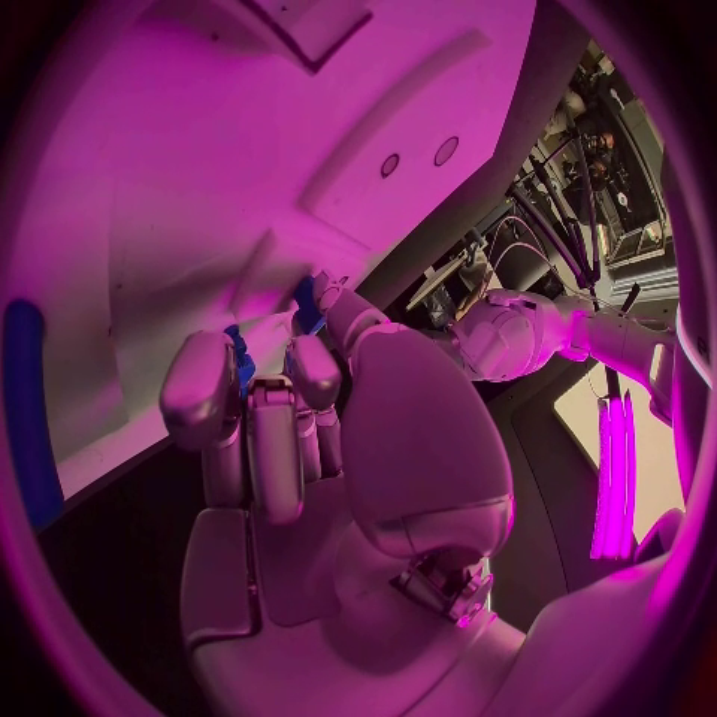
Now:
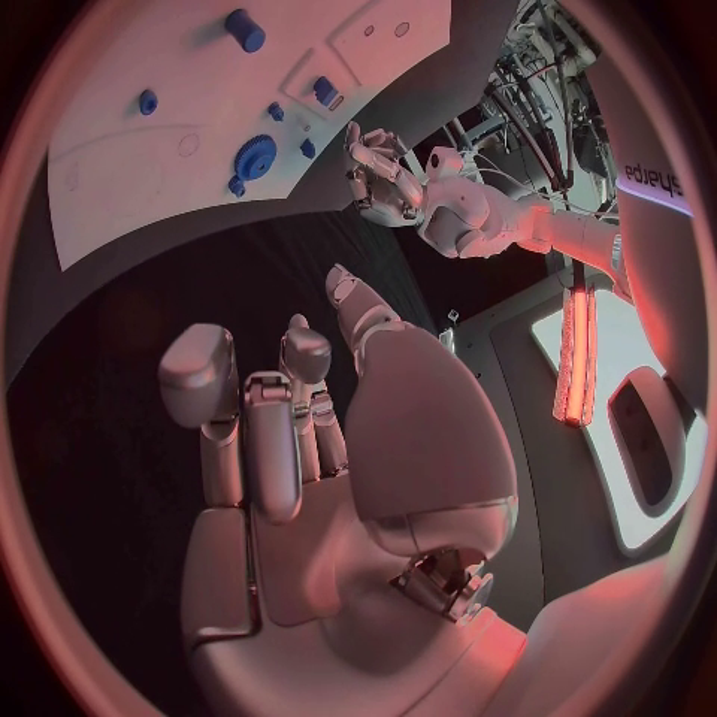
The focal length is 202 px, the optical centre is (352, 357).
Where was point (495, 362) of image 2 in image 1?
[518, 449]
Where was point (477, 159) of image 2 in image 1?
[486, 249]
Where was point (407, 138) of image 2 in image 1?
[424, 262]
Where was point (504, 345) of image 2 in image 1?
[526, 429]
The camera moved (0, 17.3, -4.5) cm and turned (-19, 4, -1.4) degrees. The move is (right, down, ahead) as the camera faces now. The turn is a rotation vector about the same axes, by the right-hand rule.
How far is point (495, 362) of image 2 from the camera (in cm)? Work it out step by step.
Match in image 1: (518, 449)
Lens distortion: too large to triangulate
Estimated depth ≈ 177.7 cm
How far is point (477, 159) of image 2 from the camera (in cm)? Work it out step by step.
Match in image 1: (486, 249)
Lens distortion: too large to triangulate
Estimated depth ≈ 97.7 cm
